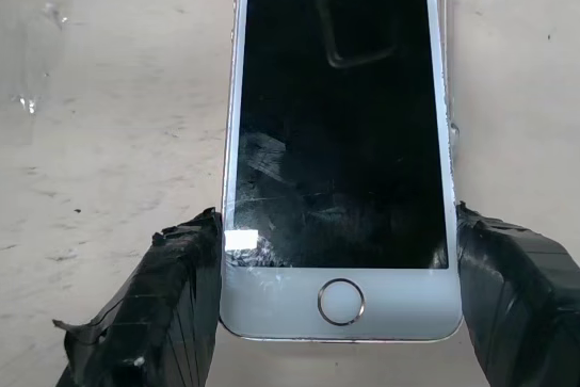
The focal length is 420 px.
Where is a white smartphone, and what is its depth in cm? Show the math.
Pixel: (339, 191)
Edge pixels: (227, 140), (448, 140)
Size in the image = 448 - 227 = 221 px
Real size ≈ 5.5 cm
Distance = focal length * real size / size in the image = 420 * 5.5 / 221 = 10.5 cm
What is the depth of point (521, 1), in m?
0.136
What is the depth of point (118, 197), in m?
0.119
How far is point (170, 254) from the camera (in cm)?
7.7
